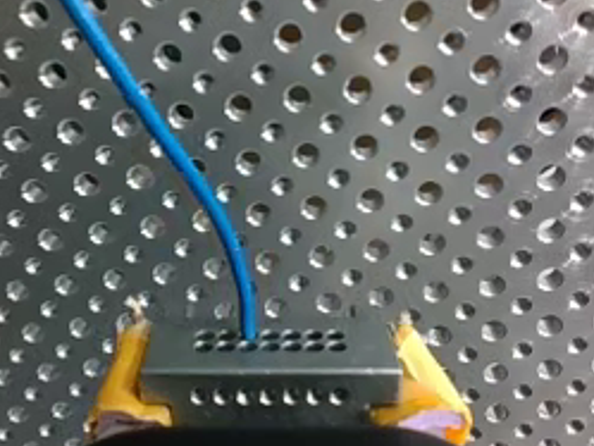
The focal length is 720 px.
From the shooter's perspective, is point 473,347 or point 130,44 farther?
point 473,347

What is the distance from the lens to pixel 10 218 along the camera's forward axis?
26.5cm

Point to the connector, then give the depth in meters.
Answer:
[270, 358], 0.123 meters

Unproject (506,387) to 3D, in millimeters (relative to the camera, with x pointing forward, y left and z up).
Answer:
(289, -83, -66)

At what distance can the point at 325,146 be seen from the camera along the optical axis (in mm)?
248

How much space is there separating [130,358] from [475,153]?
156 mm

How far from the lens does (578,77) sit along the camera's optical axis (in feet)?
0.77

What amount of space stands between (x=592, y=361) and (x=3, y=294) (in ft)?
0.76

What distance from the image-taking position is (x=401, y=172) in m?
0.25

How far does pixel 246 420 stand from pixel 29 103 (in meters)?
0.17

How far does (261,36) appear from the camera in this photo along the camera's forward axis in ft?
0.76

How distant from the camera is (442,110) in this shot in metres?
0.24

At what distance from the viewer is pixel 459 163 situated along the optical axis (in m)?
0.25

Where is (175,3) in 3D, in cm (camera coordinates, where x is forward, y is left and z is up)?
(22.9, 3.9, 7.0)

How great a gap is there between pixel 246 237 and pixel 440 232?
0.07 m

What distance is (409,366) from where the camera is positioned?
0.419 ft

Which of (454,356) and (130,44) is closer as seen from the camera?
(130,44)

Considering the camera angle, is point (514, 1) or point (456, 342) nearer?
point (514, 1)
